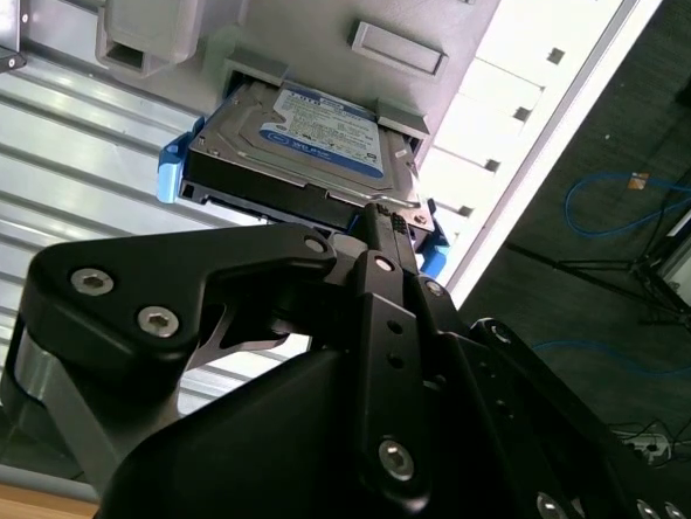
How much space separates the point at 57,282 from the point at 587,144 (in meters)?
1.31

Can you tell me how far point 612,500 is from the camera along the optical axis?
0.265 ft

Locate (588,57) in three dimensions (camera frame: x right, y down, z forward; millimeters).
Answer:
(157, -130, 296)

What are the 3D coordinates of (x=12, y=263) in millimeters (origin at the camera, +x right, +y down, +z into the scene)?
(-280, 3, 384)

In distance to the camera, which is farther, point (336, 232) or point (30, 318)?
point (336, 232)

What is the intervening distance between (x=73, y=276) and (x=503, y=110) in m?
0.30

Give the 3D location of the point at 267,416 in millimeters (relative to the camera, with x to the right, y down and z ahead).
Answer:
(-12, 24, 70)

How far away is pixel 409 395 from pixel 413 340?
1.7 cm

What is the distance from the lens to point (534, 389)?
103 millimetres

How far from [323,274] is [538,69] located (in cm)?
25.8

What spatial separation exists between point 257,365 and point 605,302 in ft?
4.28

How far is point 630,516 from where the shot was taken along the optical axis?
0.08 meters

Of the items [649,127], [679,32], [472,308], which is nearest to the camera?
[679,32]

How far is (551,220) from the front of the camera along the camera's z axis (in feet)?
4.22

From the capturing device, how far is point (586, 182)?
1226 mm

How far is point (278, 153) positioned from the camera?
0.19m

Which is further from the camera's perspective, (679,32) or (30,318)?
(679,32)

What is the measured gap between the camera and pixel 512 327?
1479 millimetres

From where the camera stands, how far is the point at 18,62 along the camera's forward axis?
0.953 ft

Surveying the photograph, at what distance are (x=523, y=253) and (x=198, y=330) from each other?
135.9 centimetres

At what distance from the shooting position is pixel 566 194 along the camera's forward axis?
124.5 centimetres

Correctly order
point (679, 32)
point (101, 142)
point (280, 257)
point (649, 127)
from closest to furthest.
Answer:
point (280, 257) → point (101, 142) → point (679, 32) → point (649, 127)

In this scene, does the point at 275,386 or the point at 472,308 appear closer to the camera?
the point at 275,386
